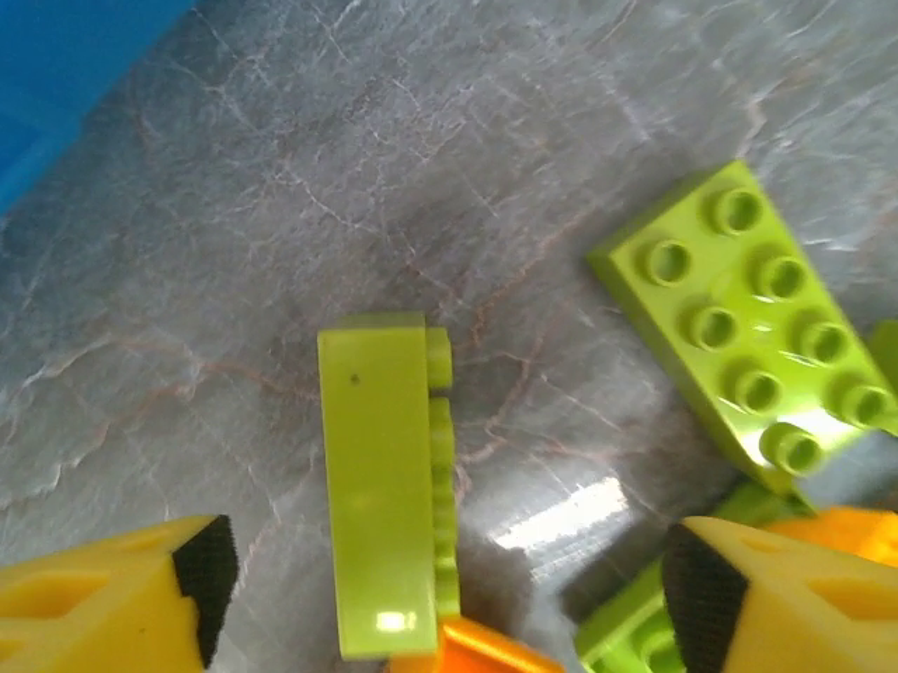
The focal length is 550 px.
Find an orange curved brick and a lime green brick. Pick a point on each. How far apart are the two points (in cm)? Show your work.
Orange curved brick: pixel (472, 648), depth ≈ 11.5 cm
Lime green brick: pixel (716, 283), depth ≈ 10.9 cm
Gap in the image plane ≈ 9.0 cm
Depth gap = 11.5 - 10.9 = 0.6 cm
Straight-line distance = √(gap in the image plane² + depth gap²) = √(9.0² + 0.6²) = 9.0 cm
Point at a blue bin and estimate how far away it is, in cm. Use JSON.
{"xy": [66, 49], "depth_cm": 8.2}
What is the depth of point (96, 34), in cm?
8.4
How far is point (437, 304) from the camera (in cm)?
12.8
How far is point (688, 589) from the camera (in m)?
0.084
